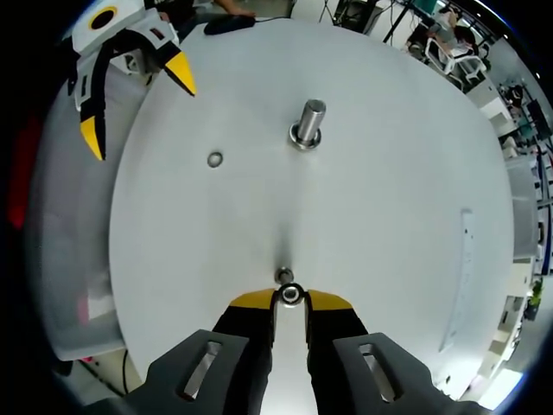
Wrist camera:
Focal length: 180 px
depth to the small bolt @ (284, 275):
170 mm
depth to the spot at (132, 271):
165 mm
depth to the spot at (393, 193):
203 mm
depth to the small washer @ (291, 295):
118 mm
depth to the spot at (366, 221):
195 mm
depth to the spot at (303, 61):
223 mm
